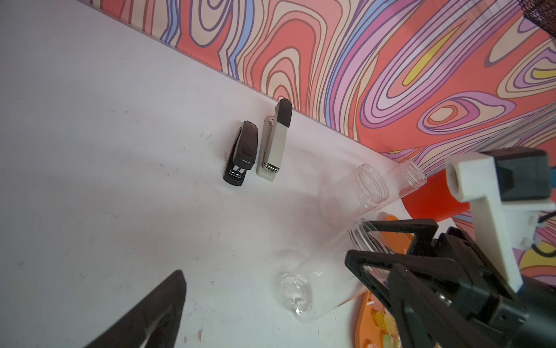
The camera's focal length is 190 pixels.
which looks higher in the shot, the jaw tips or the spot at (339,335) In the shot, the jaw tips appear higher than the spot at (339,335).
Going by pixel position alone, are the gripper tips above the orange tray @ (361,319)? Yes.
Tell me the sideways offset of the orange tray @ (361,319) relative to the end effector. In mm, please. Approximately 113 mm to the right.
